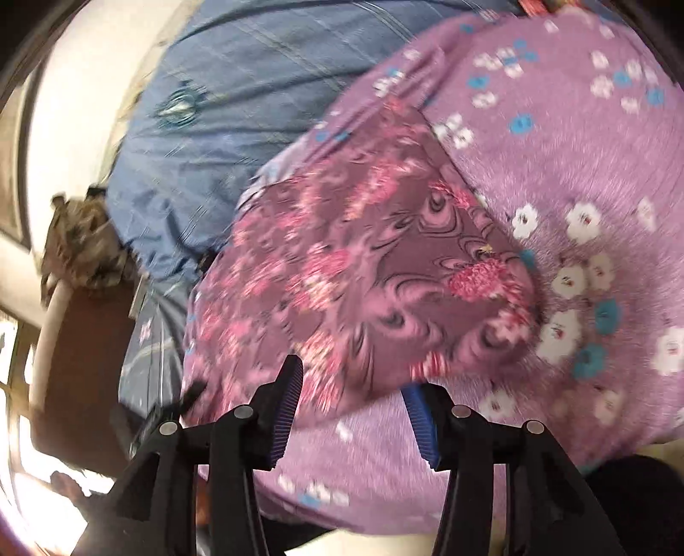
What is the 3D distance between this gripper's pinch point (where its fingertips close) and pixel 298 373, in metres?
0.03

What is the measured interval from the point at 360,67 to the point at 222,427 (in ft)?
1.60

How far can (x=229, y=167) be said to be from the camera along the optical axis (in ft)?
1.51

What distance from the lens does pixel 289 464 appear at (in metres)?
0.21

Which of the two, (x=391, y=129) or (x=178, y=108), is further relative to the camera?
(x=178, y=108)

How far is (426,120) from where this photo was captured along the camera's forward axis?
0.21 metres

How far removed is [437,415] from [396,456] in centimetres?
10.0

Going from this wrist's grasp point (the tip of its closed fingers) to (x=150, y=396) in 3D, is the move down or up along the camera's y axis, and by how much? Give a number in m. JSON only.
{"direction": "down", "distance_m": 0.203}

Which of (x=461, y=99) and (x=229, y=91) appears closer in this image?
(x=461, y=99)

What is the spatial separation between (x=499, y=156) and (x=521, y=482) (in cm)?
19.2

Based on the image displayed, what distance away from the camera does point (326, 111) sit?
0.38m

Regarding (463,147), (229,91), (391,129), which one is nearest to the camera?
(463,147)

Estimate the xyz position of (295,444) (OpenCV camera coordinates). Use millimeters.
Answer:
(-48, 138, 210)

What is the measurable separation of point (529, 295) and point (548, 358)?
3.6 cm

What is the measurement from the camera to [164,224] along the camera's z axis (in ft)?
1.85

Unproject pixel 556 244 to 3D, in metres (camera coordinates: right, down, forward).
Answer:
(0.117, -0.027, 0.112)

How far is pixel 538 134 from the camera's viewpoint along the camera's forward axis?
0.415 ft

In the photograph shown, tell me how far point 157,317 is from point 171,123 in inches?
19.42

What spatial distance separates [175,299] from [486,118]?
0.74 m

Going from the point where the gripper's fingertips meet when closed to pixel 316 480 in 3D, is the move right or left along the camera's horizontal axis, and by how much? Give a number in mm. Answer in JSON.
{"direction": "left", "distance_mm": 28}

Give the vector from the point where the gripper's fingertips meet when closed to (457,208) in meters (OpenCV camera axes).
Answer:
(0.067, -0.088, 0.016)

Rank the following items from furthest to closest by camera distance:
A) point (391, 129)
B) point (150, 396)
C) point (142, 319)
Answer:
point (142, 319)
point (150, 396)
point (391, 129)

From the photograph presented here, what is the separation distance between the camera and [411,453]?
0.14m

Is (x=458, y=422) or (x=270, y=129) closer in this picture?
(x=458, y=422)

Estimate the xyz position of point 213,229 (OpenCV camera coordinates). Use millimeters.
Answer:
(-326, -157, 571)

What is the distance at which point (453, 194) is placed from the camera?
6.04 inches

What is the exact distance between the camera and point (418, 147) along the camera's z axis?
7.44 inches
